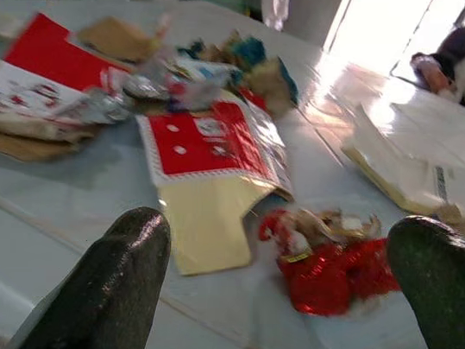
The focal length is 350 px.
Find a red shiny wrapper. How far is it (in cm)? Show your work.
Position in the image: (324, 281)
Edges: (329, 244), (348, 307)
Size in the image = sqrt((348 - 329)^2 + (307 - 244)^2) = 66 px
Physical size: about 3.1 cm
Distance from the camera = focal length * physical size / size in the image = 350 * 3.1 / 66 = 16.4 cm
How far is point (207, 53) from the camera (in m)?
0.320
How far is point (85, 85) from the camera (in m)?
0.266
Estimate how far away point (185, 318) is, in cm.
15.8
